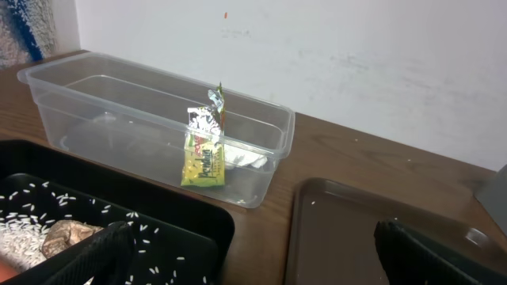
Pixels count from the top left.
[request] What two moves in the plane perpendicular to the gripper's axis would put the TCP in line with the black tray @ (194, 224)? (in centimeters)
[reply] Left 6.5 cm; down 12.8 cm
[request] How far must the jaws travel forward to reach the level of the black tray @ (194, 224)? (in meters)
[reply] 0.138 m
